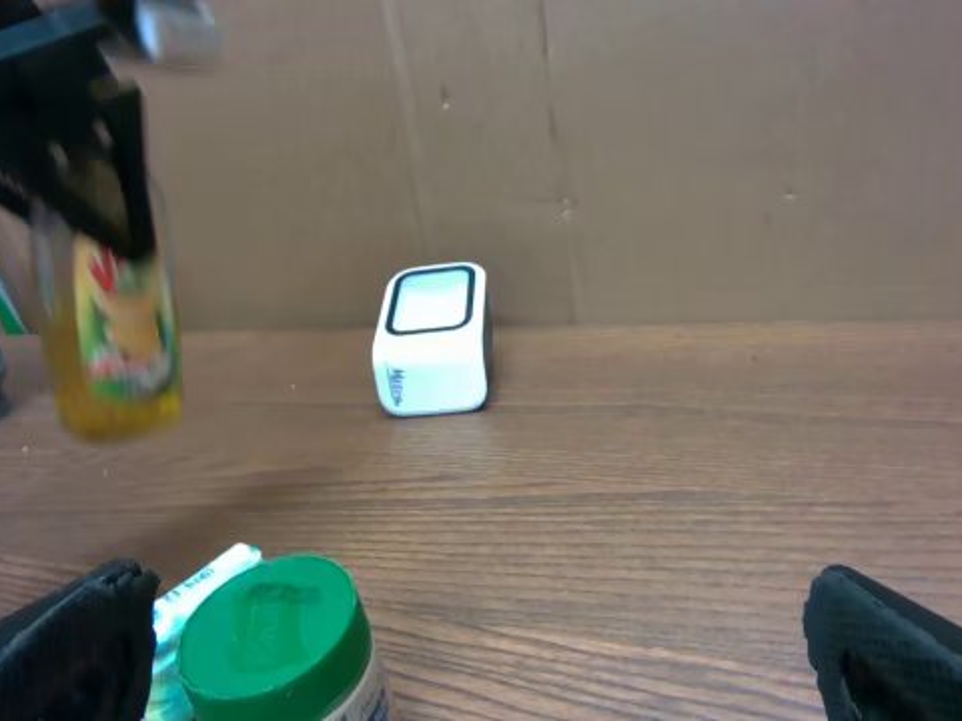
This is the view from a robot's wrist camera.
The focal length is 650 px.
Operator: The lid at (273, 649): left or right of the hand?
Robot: Looks like left.
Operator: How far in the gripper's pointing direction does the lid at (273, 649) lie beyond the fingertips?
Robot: 9.0 centimetres ahead.
